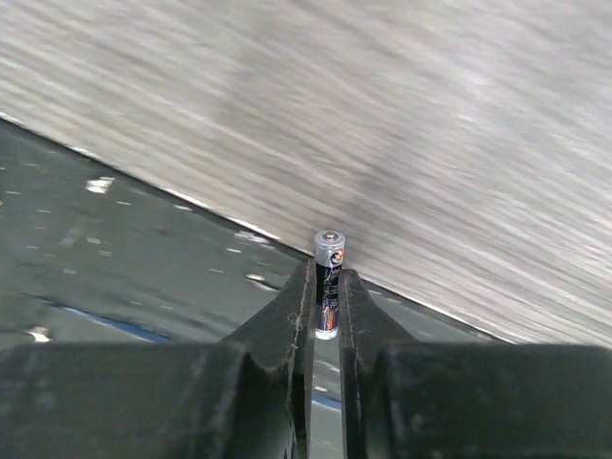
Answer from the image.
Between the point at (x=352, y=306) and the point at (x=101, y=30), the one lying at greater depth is the point at (x=101, y=30).
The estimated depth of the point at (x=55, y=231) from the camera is sixteen centimetres.
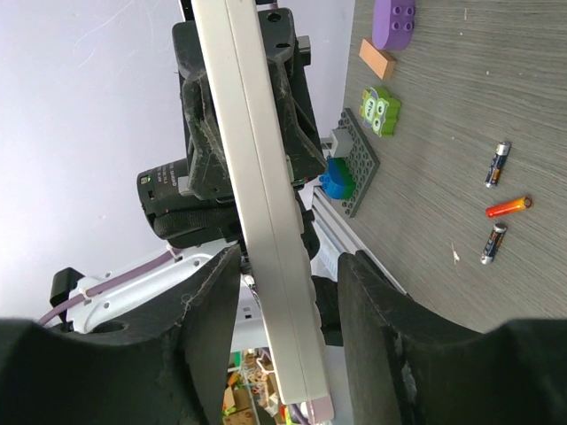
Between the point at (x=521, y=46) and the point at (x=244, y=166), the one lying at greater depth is the point at (x=521, y=46).
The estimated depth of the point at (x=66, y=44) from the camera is fifty-five centimetres.
